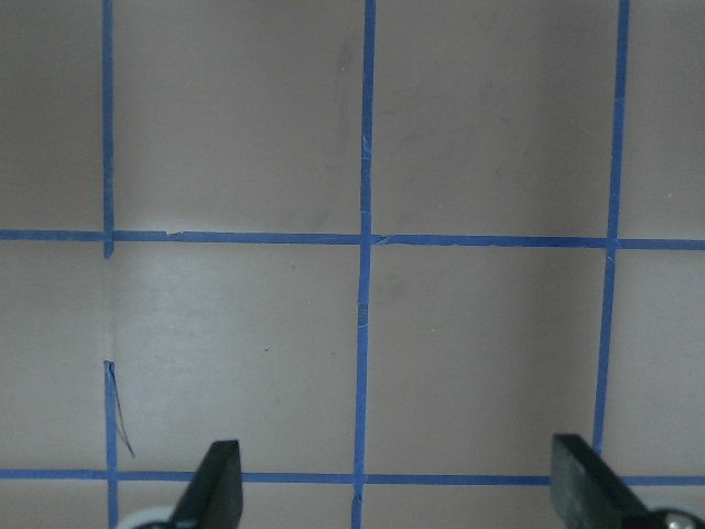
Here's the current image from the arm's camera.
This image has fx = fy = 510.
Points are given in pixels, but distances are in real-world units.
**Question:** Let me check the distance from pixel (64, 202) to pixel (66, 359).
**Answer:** 15 cm

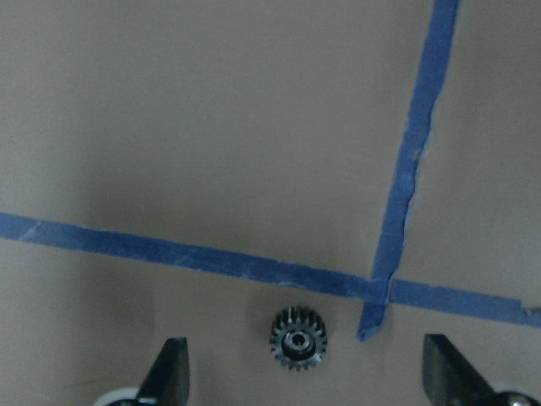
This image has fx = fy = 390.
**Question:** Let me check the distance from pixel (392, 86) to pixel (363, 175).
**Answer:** 3 cm

